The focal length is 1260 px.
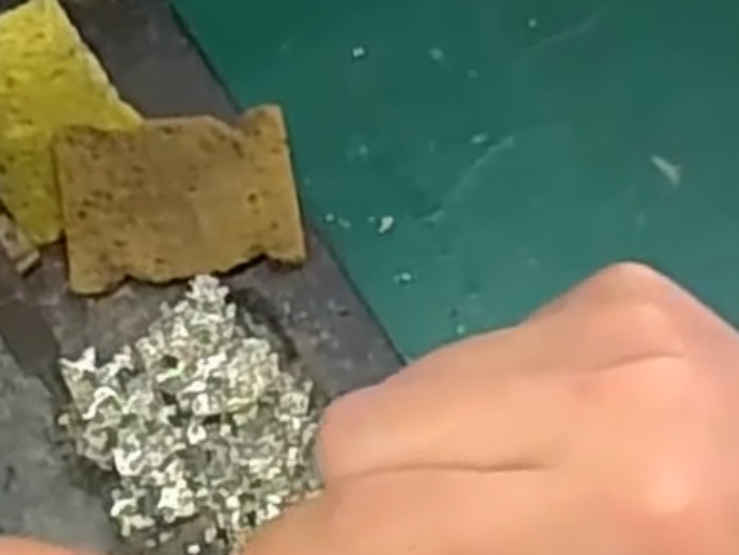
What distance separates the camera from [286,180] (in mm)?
303

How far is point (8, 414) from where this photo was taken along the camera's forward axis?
28.7 centimetres

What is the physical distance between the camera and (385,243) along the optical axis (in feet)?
1.06

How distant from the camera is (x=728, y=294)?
1.072 feet

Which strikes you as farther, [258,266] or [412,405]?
[258,266]

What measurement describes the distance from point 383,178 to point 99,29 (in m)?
0.08

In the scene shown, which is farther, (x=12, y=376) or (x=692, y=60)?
(x=692, y=60)

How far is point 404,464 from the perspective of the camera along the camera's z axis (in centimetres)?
18.3

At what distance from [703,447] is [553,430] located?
0.02 m

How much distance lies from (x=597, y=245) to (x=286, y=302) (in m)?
0.08

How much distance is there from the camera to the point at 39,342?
212 mm

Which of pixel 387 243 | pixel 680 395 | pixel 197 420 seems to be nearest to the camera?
pixel 680 395

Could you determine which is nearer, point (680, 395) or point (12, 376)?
point (680, 395)

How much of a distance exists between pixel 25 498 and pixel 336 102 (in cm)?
13.0

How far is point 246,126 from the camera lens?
0.31 metres

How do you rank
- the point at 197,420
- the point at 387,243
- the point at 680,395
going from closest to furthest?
the point at 680,395 < the point at 197,420 < the point at 387,243

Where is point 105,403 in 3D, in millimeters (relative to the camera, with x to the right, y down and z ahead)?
(-60, 29, 286)

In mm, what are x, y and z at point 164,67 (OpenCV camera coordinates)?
(-53, -54, 322)

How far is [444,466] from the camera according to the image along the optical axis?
0.595 feet

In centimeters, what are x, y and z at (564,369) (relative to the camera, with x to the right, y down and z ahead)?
(2.9, 1.4, 18.7)

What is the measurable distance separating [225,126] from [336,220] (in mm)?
39

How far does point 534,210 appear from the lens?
12.95 inches

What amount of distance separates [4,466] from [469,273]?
0.403ft
